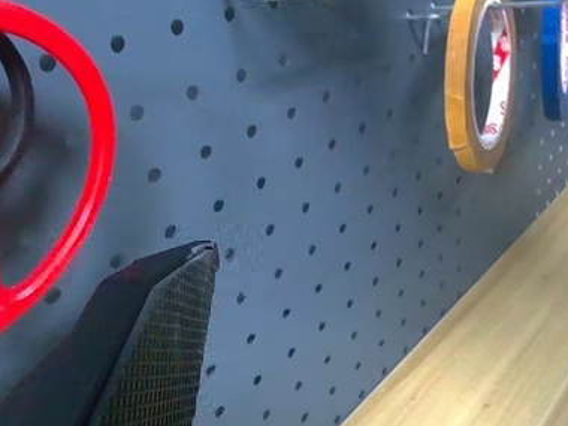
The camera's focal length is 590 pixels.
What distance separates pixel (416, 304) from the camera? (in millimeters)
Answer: 392 millimeters.
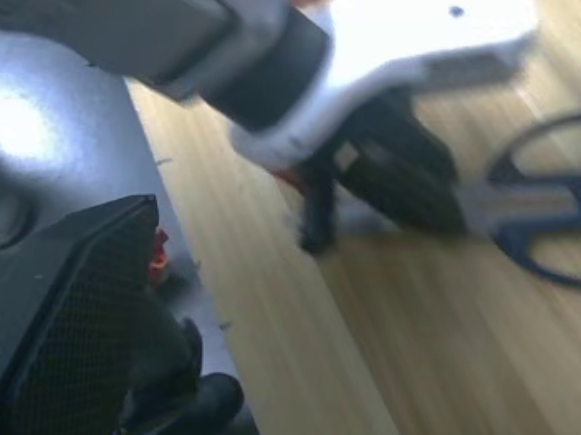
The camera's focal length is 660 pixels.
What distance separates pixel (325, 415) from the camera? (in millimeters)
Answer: 298 millimeters.
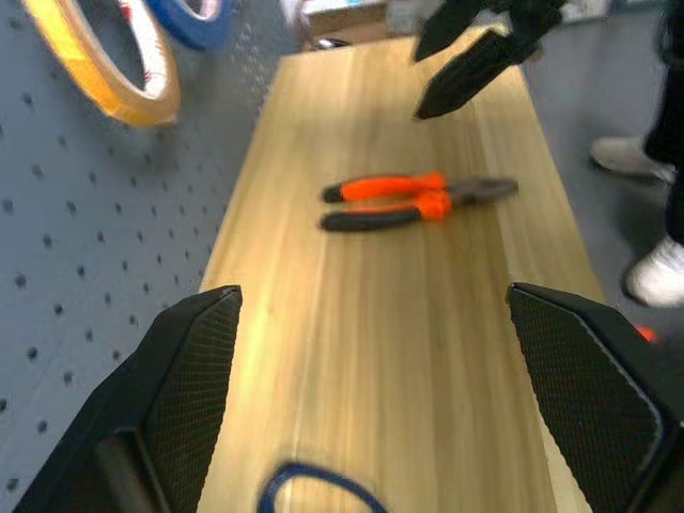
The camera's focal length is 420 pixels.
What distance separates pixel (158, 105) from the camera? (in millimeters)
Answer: 223 millimeters.
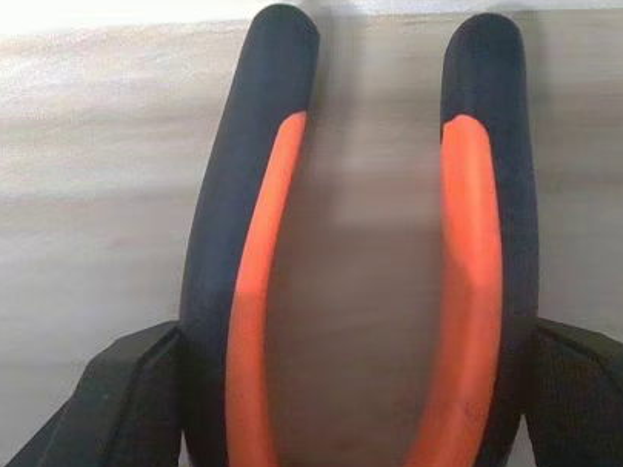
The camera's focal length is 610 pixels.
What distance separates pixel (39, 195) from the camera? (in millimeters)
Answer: 111 millimeters.
